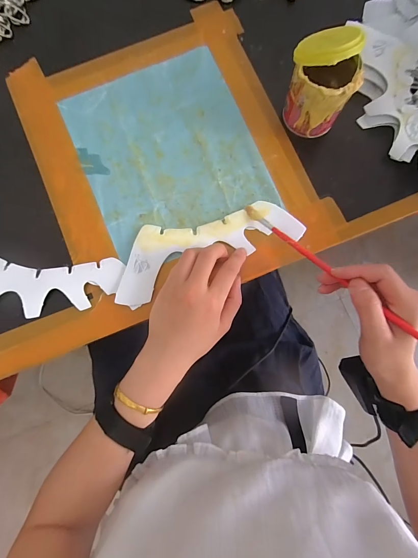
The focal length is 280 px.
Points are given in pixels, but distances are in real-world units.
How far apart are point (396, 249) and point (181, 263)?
1018 mm

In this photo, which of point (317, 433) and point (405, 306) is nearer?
point (405, 306)

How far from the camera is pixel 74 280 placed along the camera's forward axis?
32.1 centimetres

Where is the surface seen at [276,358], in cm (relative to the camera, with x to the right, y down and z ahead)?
(11.5, 13.6, 48.5)

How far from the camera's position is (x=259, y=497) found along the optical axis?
256mm

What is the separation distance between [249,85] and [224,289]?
10.61 inches

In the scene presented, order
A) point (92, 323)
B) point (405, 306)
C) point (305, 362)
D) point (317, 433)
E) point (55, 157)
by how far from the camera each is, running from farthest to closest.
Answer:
point (305, 362) > point (317, 433) > point (55, 157) > point (92, 323) > point (405, 306)

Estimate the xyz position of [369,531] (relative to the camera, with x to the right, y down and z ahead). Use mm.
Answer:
(126, 199, 224)

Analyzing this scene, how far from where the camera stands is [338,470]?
0.994 feet

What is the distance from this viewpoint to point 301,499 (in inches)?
10.06

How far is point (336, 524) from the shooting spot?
23.0 centimetres

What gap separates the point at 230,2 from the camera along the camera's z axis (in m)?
0.387

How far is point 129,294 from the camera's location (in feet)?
1.037

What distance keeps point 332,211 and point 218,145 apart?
0.158m

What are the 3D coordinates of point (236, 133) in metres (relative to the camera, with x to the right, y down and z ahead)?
(0.034, -0.179, 0.351)

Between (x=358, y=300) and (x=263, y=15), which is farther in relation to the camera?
(x=263, y=15)

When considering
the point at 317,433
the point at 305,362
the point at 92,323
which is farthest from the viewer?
the point at 305,362

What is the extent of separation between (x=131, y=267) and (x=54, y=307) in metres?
0.099

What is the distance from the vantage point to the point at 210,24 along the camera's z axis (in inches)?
14.96

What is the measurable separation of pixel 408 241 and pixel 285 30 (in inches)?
35.15

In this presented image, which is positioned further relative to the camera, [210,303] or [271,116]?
[271,116]

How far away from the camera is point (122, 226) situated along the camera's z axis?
337 millimetres

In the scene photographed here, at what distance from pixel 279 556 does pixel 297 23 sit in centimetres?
57.2
